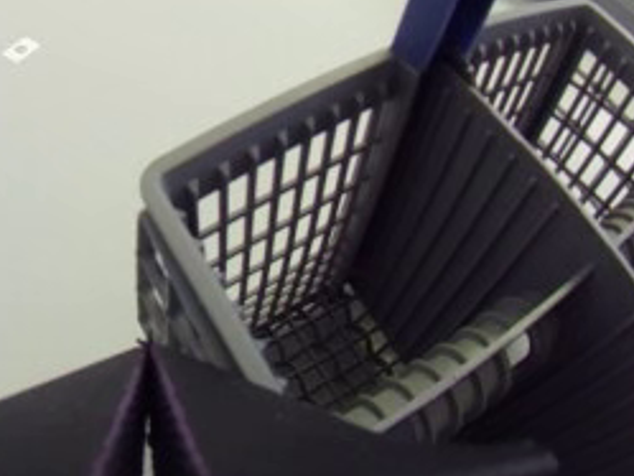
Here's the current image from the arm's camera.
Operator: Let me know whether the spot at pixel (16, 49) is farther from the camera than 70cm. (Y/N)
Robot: N
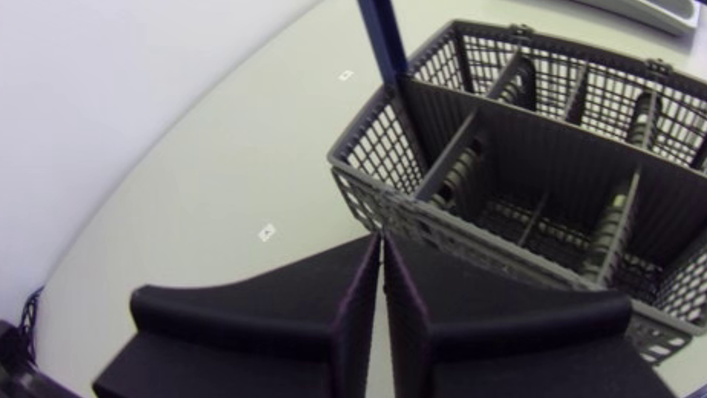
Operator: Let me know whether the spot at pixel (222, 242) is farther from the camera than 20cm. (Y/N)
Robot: Y
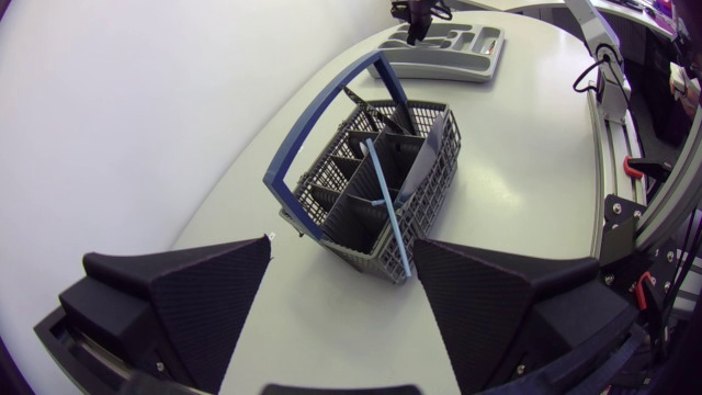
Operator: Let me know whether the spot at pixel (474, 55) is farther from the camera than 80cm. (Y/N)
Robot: N
